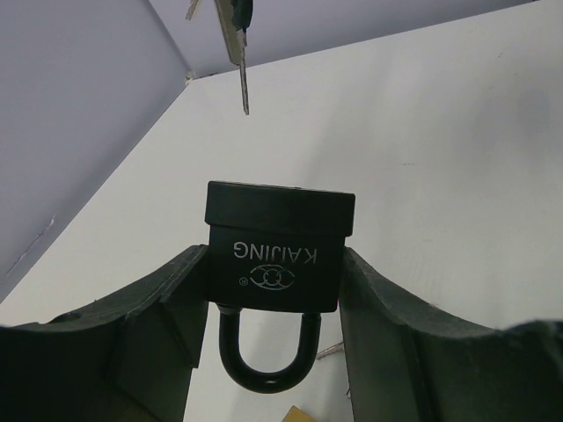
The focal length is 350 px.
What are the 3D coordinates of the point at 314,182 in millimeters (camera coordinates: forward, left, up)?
(374, -32, 35)

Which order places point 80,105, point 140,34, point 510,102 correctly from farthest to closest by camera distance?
point 140,34
point 80,105
point 510,102

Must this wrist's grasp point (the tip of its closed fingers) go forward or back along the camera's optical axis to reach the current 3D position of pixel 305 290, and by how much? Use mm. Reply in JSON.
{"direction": "back", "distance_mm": 19}

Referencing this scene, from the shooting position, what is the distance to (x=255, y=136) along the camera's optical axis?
48.5 cm

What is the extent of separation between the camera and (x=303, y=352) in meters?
0.140

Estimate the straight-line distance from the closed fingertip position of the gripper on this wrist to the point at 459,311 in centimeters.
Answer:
15.7

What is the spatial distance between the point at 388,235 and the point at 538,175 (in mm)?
129

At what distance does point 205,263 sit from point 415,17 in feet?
1.982

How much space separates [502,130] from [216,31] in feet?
1.950

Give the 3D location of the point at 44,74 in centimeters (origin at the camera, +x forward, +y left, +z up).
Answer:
(53.1, 37.6, 21.9)

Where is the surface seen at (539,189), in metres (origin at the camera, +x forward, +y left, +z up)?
(0.269, -0.201, 0.020)

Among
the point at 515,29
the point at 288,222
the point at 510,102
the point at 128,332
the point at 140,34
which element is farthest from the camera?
the point at 140,34

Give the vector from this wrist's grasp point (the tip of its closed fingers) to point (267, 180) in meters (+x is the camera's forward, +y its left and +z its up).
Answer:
(0.258, 0.016, 0.056)

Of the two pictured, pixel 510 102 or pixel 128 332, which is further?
pixel 510 102

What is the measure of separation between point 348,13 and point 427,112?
32.2 centimetres

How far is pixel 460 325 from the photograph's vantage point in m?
0.070

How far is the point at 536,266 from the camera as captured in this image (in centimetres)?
23.3

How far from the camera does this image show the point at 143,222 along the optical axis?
0.449 m

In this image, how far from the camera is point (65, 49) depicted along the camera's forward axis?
557 millimetres

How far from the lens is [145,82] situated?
698 millimetres

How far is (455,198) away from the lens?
29.3 centimetres

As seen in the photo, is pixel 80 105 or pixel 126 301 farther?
pixel 80 105

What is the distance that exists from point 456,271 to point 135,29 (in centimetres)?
72.0

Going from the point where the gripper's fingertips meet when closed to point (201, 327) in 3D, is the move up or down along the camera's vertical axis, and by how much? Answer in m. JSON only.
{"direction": "down", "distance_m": 0.026}

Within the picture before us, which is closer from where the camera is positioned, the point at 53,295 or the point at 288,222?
the point at 288,222

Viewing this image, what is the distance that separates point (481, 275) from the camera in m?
0.243

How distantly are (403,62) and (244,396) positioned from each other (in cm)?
44.6
